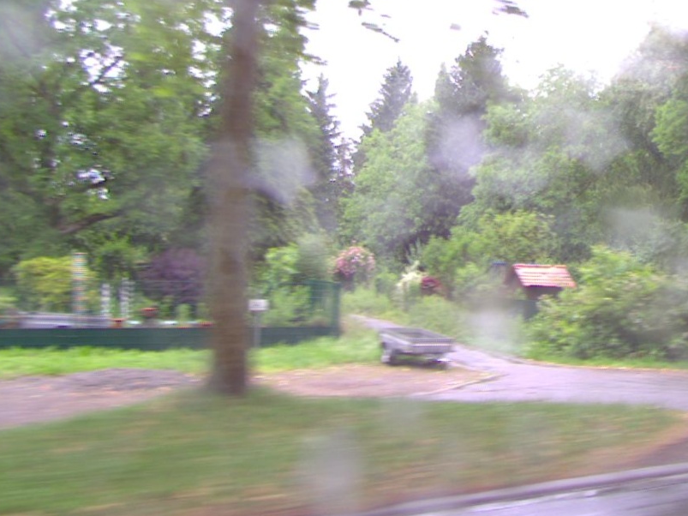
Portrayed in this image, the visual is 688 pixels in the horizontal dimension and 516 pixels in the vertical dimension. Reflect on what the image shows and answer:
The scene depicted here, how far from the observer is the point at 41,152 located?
118 ft

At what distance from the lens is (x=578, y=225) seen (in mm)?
58962

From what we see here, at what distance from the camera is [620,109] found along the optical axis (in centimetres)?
5998

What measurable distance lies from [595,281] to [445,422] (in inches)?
653

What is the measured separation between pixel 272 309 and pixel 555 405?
1710 centimetres

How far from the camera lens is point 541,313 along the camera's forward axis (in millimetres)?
25219

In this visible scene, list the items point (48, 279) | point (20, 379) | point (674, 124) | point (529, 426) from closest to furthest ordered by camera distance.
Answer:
point (529, 426), point (20, 379), point (48, 279), point (674, 124)

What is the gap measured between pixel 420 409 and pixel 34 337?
17488mm

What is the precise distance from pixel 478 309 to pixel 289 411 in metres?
23.3

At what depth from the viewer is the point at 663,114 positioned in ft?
172

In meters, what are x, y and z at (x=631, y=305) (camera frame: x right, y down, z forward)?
(7.71, 1.22, 21.77)

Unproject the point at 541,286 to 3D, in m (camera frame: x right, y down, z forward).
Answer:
(6.12, 0.84, 25.52)

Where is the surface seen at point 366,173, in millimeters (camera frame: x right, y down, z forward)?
(2098, -7041, 74421)

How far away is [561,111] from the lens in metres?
59.7

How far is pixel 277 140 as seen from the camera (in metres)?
35.3

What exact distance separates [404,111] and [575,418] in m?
68.6

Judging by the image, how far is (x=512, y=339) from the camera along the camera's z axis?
25186 millimetres

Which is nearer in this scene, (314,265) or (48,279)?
(314,265)

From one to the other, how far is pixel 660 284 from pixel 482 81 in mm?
13320

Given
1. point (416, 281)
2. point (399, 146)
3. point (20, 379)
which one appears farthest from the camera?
point (399, 146)

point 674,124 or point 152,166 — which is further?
point 674,124

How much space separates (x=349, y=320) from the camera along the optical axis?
27926mm
